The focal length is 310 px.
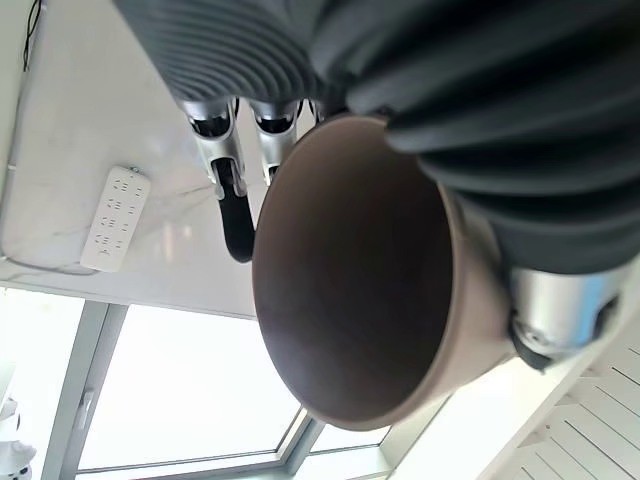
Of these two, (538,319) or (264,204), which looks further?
(264,204)

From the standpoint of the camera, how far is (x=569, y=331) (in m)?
0.07

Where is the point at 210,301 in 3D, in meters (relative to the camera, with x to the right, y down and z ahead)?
(-0.306, 0.115, 0.833)

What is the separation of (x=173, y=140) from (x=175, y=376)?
44.94 inches

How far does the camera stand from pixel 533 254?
0.06m

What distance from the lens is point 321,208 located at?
123 mm

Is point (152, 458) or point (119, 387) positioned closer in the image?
point (119, 387)

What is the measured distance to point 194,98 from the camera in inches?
3.50

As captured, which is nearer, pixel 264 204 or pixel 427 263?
pixel 264 204

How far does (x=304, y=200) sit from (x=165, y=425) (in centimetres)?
177.8

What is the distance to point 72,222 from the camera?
0.61 m

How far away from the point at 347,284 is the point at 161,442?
1.86m

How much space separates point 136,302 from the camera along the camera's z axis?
749 mm

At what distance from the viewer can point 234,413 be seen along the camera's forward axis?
1669 millimetres

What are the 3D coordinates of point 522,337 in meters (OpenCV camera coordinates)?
(0.051, 0.020, 0.079)

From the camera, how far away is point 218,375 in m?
1.49

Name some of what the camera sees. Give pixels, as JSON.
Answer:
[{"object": "mug", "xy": [350, 270]}]

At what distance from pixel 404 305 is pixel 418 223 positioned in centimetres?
3.7
